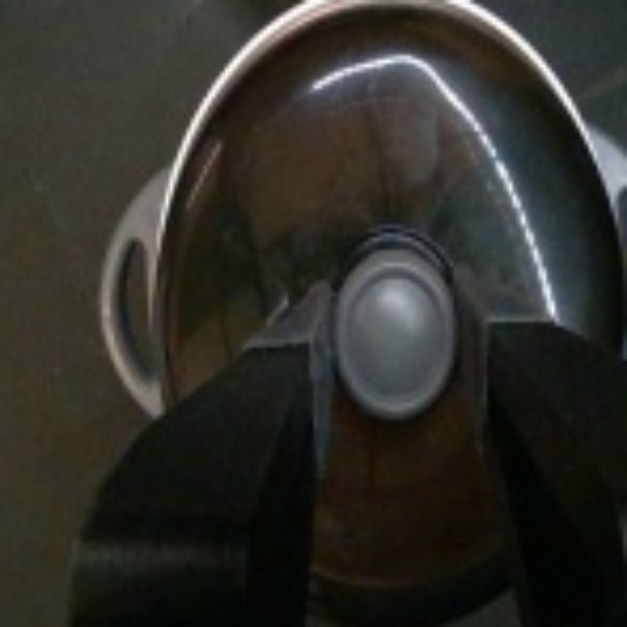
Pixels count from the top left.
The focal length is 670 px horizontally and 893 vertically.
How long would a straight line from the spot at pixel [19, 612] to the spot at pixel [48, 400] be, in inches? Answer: 2.3 inches
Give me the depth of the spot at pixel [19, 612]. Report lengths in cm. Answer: 24.5 centimeters
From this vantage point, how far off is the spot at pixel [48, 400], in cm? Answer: 23.5 centimeters
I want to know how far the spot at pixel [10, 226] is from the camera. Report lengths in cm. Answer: 22.8 centimeters
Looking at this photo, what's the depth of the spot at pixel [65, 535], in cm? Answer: 24.0 centimeters
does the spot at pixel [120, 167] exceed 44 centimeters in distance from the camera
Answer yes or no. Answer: no
